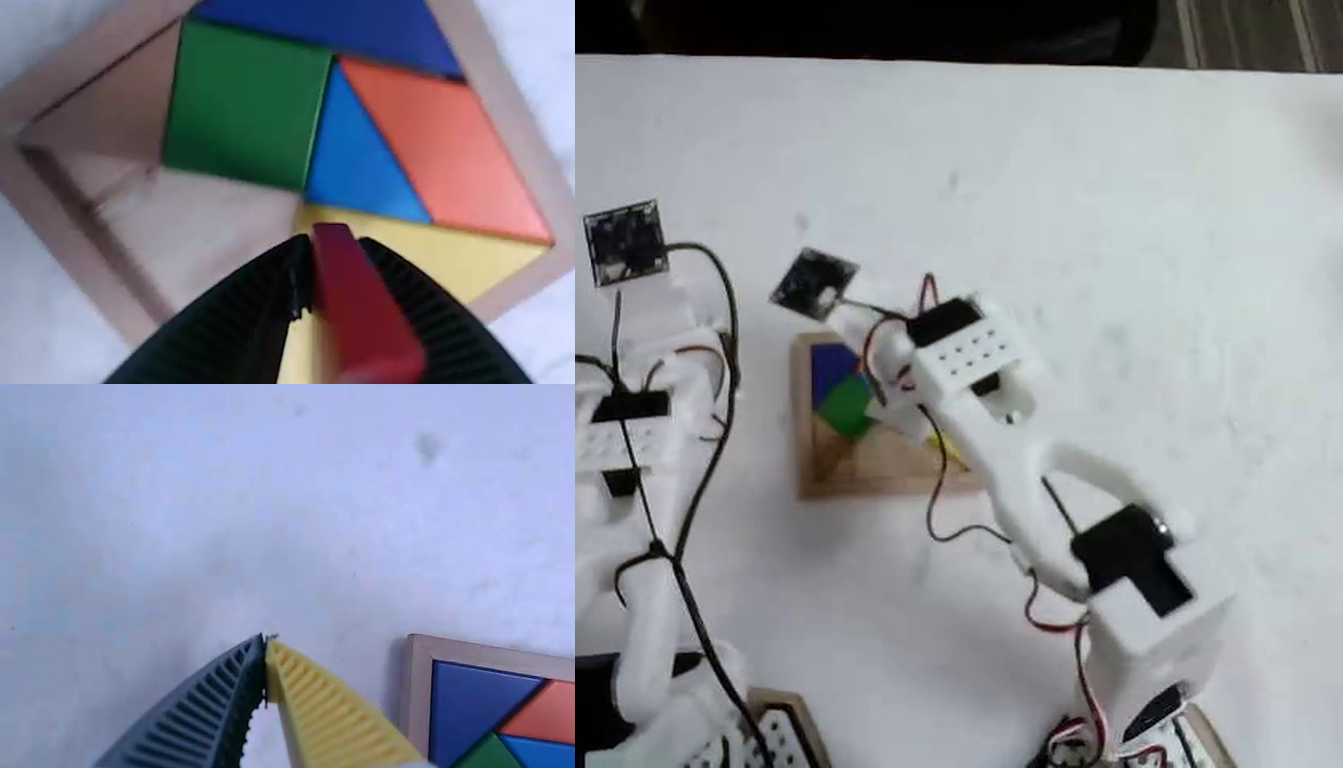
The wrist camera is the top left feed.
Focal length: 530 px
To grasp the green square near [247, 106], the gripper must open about 4 centimeters.
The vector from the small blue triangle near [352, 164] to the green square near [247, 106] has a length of 3 centimeters.
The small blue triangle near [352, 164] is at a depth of 15 centimeters.
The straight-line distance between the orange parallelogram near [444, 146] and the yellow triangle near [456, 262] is 4 centimeters.
